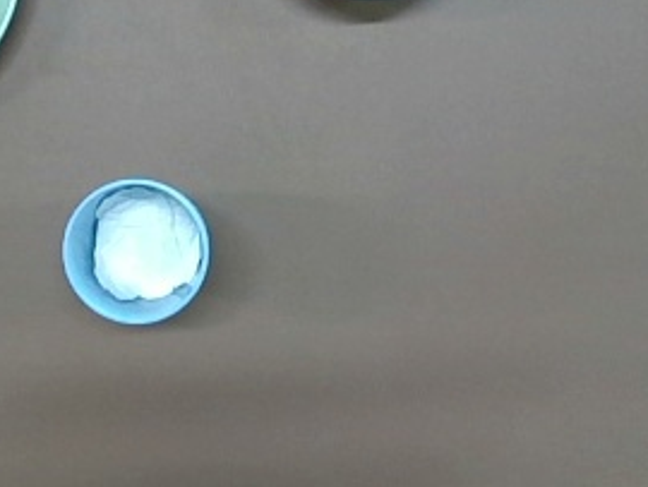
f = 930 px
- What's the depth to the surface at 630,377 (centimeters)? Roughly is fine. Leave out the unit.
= 63
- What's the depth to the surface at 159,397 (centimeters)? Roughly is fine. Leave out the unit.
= 61
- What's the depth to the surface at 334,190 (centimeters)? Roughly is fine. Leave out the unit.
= 60
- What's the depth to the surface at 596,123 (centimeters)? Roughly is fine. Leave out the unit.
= 61
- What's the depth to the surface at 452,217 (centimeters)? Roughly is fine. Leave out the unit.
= 61
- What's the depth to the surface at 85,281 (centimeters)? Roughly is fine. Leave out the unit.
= 56
